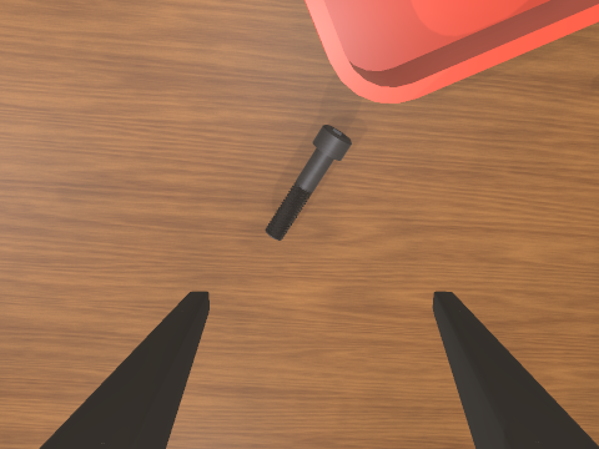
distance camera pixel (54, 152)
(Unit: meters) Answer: 0.264
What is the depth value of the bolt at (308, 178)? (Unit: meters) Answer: 0.256
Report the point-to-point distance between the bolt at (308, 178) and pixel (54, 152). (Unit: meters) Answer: 0.116
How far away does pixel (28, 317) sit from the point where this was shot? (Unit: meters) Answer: 0.297
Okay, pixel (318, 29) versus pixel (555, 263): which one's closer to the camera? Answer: pixel (318, 29)
